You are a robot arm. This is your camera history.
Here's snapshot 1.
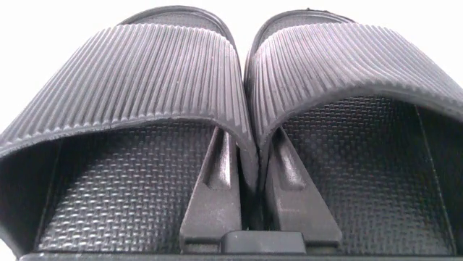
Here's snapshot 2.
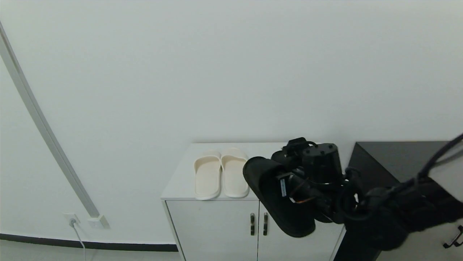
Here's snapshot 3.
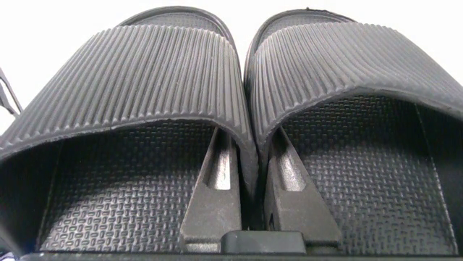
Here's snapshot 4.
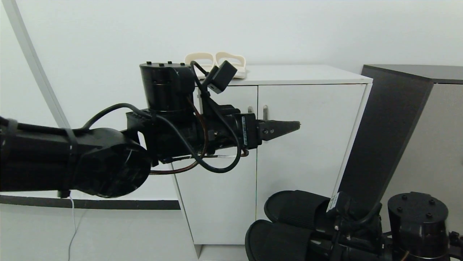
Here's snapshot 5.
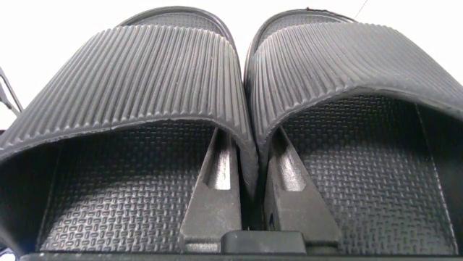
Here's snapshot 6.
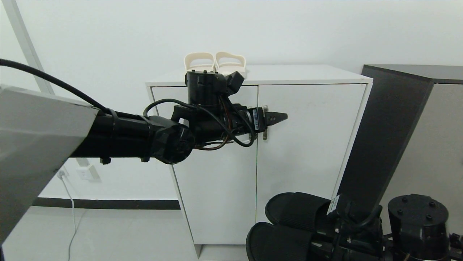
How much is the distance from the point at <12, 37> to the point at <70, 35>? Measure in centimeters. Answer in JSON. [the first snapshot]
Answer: {"result_cm": 6.8}
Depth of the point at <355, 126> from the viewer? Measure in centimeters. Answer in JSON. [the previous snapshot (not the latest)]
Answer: {"result_cm": 11.3}
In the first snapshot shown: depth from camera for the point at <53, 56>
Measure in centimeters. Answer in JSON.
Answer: {"result_cm": 26.8}
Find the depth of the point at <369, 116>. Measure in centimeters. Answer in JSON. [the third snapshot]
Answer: {"result_cm": 11.6}
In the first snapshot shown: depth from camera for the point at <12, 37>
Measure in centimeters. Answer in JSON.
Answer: {"result_cm": 28.0}
